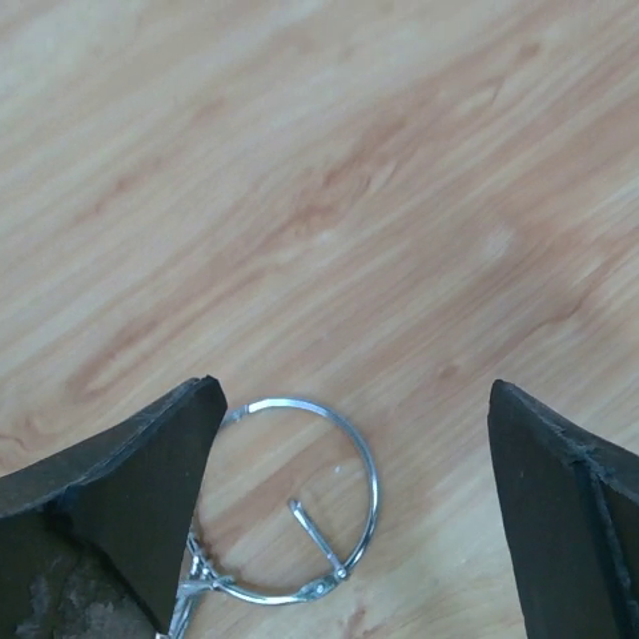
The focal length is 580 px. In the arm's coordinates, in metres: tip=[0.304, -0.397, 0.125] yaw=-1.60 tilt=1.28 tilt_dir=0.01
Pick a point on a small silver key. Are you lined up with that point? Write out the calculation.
Small silver key: pixel (318, 531)
Where the gripper would land if lowered straight down: (374, 457)
Offset right in the picture ≈ -0.023 m
Offset up in the picture ≈ -0.030 m
Picture right, in the arm's axes = (cos(yaw), sin(yaw)) = (cos(-1.60), sin(-1.60)) = (-0.029, -1.000)
Picture up, in the arm's axes = (-sin(yaw), cos(yaw)) = (1.000, -0.029)
Move = offset right * picture right + offset up * picture up = -0.023 * (-0.029, -1.000) + (-0.030) * (1.000, -0.029) = (-0.029, 0.024) m
Goal = tip + move = (0.304, -0.397) + (-0.029, 0.024) = (0.275, -0.373) m
Distance to move = sqrt((-0.029)^2 + 0.024^2) = 0.038 m
Lined up (within 0.02 m)? 0.038 >= 0.02, so no
